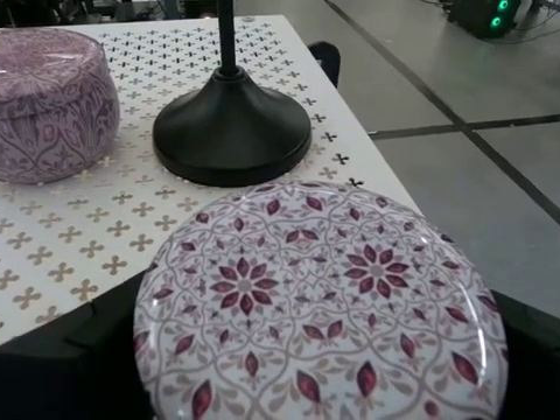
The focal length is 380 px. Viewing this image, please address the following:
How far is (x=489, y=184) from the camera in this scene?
170.1cm

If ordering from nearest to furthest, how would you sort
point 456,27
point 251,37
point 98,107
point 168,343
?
point 168,343 → point 98,107 → point 251,37 → point 456,27

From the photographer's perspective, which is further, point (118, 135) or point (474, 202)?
point (474, 202)

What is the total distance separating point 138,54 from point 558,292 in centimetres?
153.8

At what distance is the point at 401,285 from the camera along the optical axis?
0.226 ft

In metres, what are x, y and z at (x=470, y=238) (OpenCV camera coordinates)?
(0.723, 0.108, 1.469)

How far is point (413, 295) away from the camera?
6.8cm

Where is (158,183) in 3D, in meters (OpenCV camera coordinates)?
(-0.047, -0.010, 0.143)

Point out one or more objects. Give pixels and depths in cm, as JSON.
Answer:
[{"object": "patterned lid", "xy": [316, 314], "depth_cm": 6.4}]

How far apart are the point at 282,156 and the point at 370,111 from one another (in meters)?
2.11

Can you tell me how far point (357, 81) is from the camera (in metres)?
2.37

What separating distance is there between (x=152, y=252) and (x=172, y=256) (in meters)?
0.05

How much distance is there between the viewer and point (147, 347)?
0.201 ft

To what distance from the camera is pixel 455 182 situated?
170.5 cm

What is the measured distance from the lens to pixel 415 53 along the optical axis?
270.2 cm

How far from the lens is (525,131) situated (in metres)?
2.02

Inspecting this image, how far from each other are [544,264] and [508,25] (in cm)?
231.8

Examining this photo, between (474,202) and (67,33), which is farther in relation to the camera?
(474,202)
